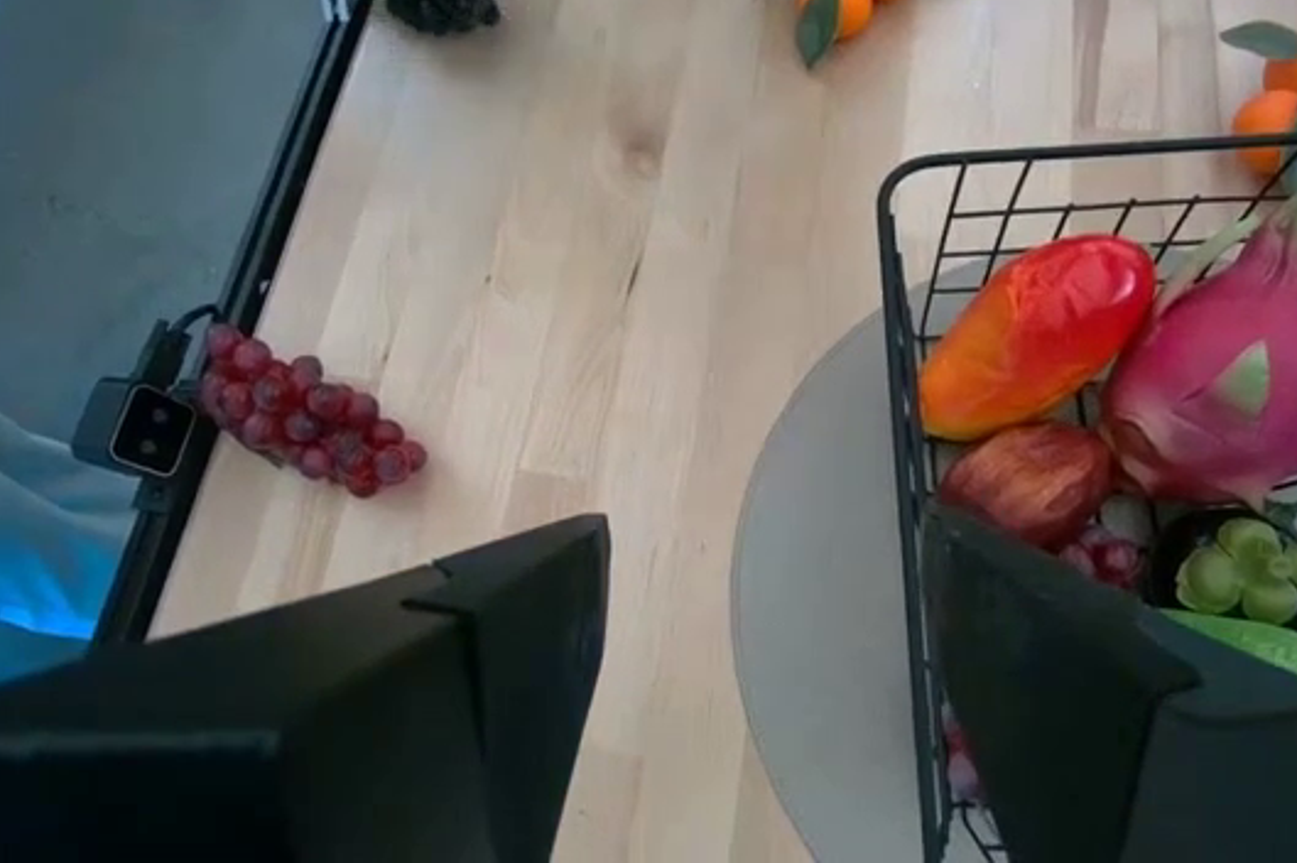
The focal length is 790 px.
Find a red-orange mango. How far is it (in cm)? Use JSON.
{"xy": [1040, 324], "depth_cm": 32.7}
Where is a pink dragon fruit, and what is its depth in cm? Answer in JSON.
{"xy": [1249, 346], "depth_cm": 29.3}
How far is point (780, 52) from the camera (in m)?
0.510
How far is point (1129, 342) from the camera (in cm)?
33.3
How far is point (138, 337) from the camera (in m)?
1.696
